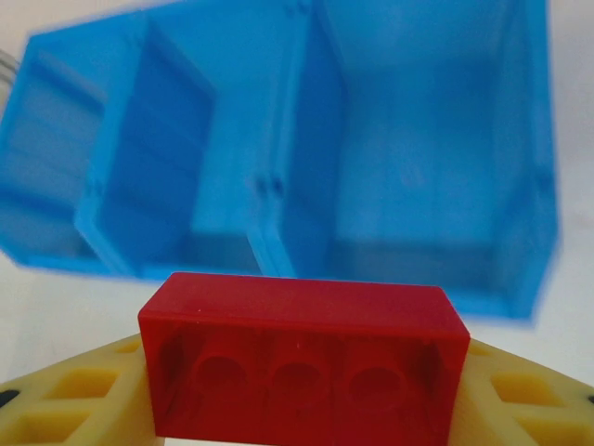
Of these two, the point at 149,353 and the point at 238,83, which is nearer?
the point at 149,353

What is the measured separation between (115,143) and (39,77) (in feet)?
0.573

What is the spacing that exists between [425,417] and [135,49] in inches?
13.74

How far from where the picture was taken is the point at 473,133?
0.976ft

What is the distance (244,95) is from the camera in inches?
15.35

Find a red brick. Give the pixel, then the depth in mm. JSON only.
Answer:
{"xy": [303, 368], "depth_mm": 67}

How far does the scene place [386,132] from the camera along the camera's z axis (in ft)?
1.071

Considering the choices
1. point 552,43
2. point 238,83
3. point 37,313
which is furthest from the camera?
point 37,313

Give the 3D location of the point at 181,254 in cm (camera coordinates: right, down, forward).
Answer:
(-11.3, 3.1, 36.3)

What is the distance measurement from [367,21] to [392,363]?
0.294m

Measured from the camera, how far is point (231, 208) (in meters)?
0.362

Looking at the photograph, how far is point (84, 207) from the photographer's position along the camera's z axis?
281 millimetres

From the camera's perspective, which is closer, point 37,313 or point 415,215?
point 415,215

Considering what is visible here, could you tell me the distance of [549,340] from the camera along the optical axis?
0.248 metres

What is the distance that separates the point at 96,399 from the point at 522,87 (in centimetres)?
23.9

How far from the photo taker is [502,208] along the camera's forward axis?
242 millimetres

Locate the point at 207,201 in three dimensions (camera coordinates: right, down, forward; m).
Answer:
(-0.090, -0.023, 0.375)

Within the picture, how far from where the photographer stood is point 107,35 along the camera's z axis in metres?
0.345
